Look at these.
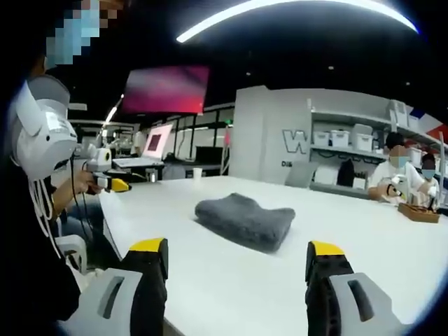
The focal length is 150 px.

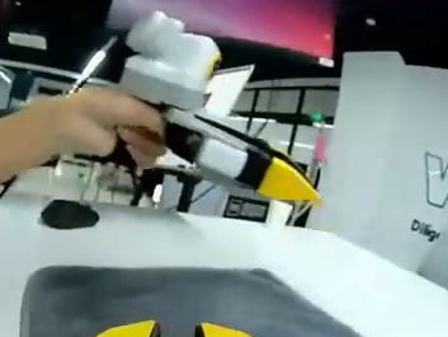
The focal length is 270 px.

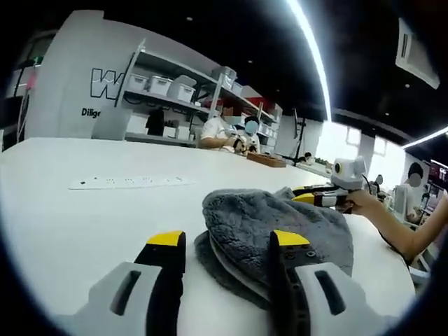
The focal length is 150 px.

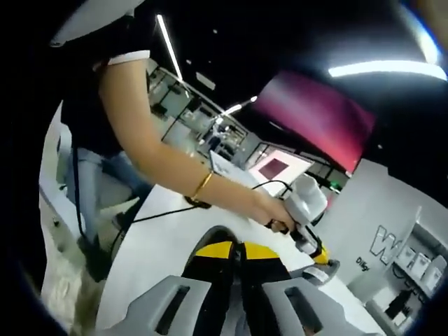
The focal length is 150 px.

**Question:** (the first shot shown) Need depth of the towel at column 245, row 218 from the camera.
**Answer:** 1.1 feet

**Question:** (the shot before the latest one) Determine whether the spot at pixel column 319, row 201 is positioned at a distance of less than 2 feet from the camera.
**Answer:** yep

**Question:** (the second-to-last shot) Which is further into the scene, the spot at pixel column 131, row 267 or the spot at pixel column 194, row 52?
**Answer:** the spot at pixel column 194, row 52

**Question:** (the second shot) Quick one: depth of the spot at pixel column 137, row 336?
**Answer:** 0.3 feet

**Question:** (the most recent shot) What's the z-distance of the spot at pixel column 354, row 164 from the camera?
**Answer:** 1.5 feet

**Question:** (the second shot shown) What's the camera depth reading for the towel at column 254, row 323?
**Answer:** 0.8 feet

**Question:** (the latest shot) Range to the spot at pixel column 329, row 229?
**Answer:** 6.8 feet

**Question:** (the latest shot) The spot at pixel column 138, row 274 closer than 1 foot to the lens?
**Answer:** yep

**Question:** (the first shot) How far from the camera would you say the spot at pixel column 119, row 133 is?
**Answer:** 16.4 feet

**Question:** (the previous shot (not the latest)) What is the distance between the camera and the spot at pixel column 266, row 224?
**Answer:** 0.5 feet

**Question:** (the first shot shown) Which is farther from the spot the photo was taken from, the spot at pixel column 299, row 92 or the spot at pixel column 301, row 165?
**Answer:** the spot at pixel column 299, row 92

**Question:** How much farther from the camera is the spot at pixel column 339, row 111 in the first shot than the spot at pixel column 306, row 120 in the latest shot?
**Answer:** 5.0 feet

